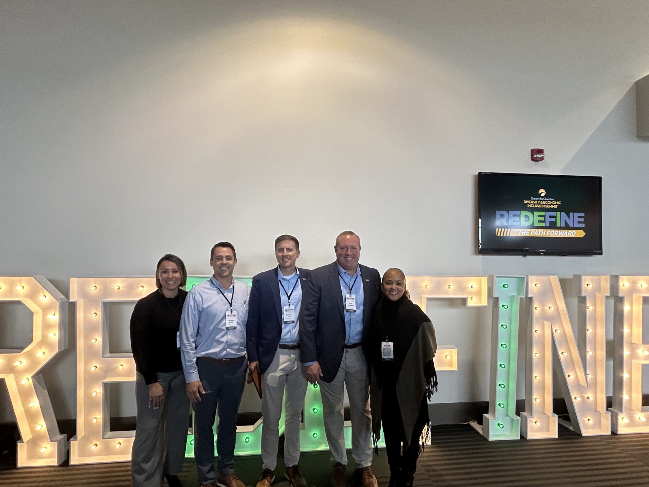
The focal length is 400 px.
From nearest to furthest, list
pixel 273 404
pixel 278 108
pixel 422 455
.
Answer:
pixel 273 404 < pixel 422 455 < pixel 278 108

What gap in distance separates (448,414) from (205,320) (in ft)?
8.18

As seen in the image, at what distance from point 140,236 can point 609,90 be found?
4.68 m

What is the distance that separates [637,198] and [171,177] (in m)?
4.48

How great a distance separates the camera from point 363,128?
3.72 metres

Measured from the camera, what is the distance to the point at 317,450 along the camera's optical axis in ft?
10.3

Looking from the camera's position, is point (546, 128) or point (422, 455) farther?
point (546, 128)

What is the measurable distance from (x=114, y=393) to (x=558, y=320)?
3.86 meters

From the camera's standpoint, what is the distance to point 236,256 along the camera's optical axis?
10.8ft

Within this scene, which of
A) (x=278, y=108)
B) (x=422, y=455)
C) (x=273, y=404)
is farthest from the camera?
(x=278, y=108)

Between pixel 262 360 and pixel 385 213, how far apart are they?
1.83 m

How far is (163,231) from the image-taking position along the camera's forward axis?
3472 millimetres

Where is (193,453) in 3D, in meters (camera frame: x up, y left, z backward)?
(-1.60, 1.00, -3.00)

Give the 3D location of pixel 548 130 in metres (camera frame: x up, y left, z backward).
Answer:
(1.09, -2.18, -3.96)

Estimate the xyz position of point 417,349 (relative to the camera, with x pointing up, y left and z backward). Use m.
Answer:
(-0.63, -0.55, -2.35)

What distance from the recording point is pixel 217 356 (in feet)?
7.88

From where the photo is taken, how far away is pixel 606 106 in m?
4.05

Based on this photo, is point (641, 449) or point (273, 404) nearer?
point (273, 404)

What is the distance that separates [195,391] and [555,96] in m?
4.14

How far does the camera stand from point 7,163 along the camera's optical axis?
337 cm

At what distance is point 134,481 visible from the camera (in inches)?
88.4

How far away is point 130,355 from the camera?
9.99 feet
